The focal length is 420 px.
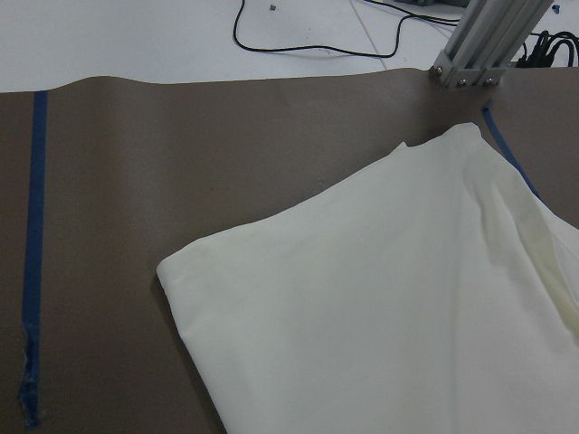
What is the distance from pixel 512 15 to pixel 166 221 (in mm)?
339

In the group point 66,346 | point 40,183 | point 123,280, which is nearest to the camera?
point 66,346

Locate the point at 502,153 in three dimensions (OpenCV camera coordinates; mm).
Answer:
(198, -62, 392)

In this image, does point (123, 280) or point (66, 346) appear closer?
point (66, 346)

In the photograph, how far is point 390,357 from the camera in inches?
10.70

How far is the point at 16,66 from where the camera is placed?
19.29 inches

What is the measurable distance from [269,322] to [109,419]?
10.4 centimetres

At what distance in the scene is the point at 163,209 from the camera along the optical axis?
30.3 centimetres

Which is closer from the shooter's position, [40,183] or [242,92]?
[40,183]

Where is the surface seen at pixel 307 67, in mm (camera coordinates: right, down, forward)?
(23, -208, 574)

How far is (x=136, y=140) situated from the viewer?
0.331m

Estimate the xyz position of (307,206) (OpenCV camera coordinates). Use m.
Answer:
(0.013, -0.010, 0.324)

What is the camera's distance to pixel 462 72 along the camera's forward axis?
407 mm

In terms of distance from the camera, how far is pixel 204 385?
0.247 m

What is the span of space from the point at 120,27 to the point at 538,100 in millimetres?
514

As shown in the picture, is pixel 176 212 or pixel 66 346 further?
pixel 176 212

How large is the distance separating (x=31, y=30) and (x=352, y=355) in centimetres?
55.1

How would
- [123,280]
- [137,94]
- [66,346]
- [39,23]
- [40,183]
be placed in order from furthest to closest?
1. [39,23]
2. [137,94]
3. [40,183]
4. [123,280]
5. [66,346]

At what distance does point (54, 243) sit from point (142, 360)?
3.92 inches

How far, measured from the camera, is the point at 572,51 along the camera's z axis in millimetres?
539

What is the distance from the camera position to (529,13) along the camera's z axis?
36.5 cm

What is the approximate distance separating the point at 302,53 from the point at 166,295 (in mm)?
434

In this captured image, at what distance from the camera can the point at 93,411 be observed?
230 mm
